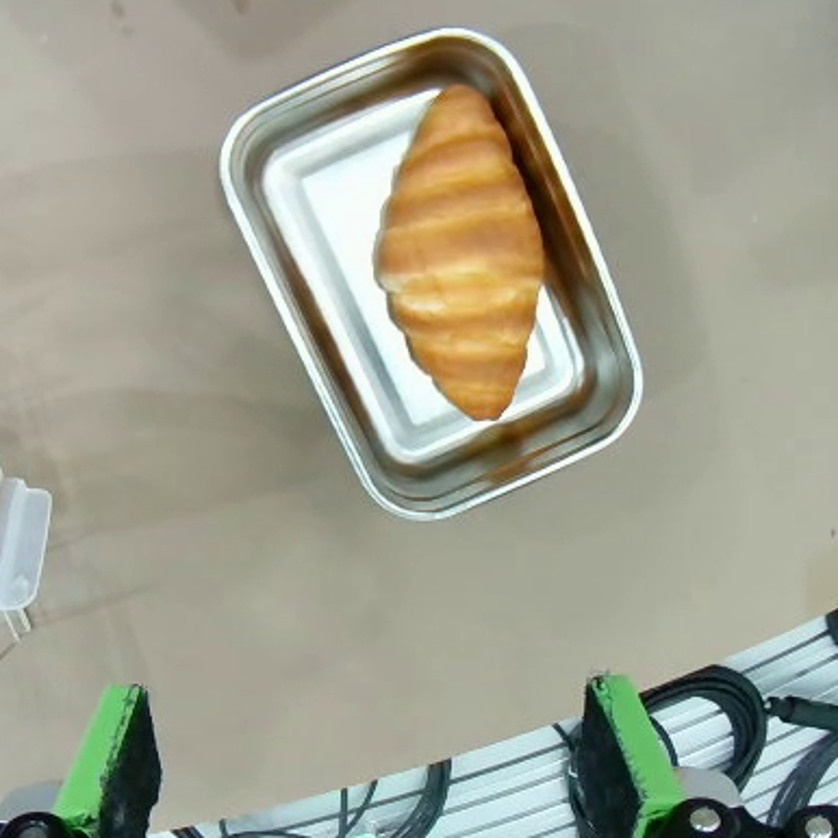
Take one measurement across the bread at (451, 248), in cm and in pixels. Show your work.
True span ≈ 6.9 cm
Edges: (381, 235), (543, 266)
Apparent span = √((543 − 381)² + (266 − 235)²) = 165 px
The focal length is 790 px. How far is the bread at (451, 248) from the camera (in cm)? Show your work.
Depth = focal length × true span ÷ apparent span = 790 × 6.9 ÷ 165 = 33.0 cm
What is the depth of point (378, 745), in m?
0.425
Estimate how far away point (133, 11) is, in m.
0.319
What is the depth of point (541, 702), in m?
0.419
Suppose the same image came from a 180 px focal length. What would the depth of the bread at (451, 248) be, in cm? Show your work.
Depth = focal length × true span ÷ apparent span = 180 × 6.9 ÷ 165 = 7.5 cm
